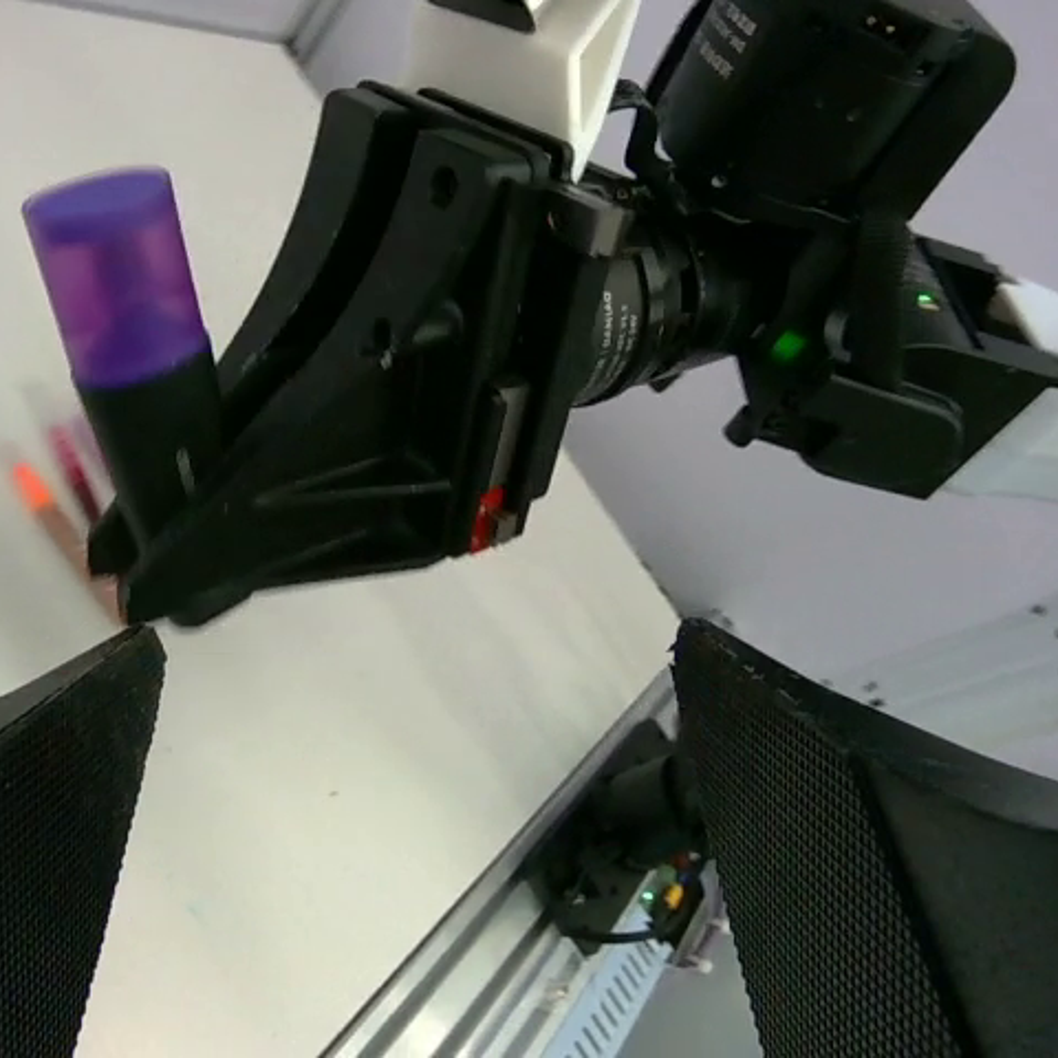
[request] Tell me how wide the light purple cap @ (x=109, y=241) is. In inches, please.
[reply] about 0.9 in
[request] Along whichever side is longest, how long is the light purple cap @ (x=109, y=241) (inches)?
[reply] about 1.3 in
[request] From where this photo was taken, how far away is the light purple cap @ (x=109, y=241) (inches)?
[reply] about 5.4 in
